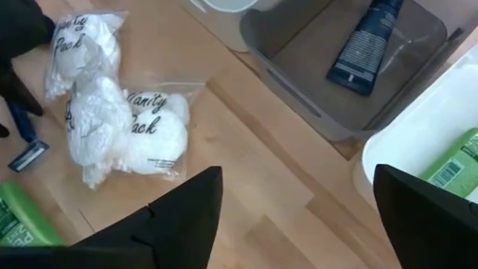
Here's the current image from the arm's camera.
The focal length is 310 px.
(1) Looking at the wrist camera feed, what's the up/down separation between the dark tube and the gripper's pointing line?
Solution: 3.6 cm up.
